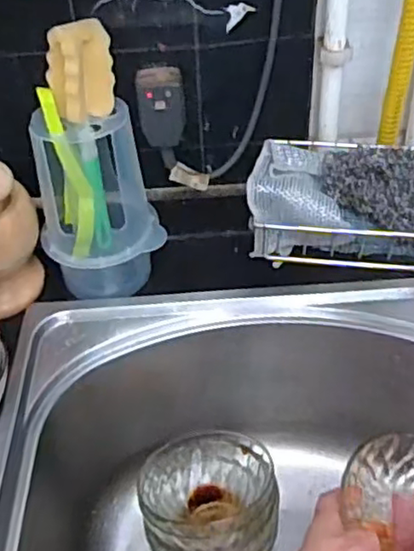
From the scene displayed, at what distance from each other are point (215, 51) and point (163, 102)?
0.230 ft

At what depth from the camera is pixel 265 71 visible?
23.17 inches

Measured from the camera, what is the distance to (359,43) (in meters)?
0.577

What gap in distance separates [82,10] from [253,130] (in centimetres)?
19.8

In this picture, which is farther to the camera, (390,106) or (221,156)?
(221,156)

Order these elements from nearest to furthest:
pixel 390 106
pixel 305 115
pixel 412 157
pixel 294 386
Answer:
1. pixel 412 157
2. pixel 390 106
3. pixel 305 115
4. pixel 294 386

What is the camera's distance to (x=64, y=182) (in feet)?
1.840

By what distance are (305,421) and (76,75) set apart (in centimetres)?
43.4

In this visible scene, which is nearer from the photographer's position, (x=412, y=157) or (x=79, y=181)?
(x=412, y=157)

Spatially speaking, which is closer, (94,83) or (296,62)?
(94,83)

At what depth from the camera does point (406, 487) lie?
564 millimetres

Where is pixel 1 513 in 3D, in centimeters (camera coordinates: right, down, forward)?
(-14.9, 17.0, 49.2)

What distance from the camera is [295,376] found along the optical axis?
717 mm

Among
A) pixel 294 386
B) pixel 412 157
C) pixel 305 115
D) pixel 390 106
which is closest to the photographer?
pixel 412 157

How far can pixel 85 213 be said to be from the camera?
1.915 ft

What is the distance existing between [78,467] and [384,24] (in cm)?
48.3

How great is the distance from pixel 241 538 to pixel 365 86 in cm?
41.6

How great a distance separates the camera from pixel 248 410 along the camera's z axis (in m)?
0.721

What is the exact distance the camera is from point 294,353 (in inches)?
28.11

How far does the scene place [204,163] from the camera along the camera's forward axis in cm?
65.9

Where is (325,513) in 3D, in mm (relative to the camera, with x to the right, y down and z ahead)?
(87, 171, 499)

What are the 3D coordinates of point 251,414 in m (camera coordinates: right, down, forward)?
(0.048, 0.147, 0.721)

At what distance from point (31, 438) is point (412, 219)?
1.147 ft
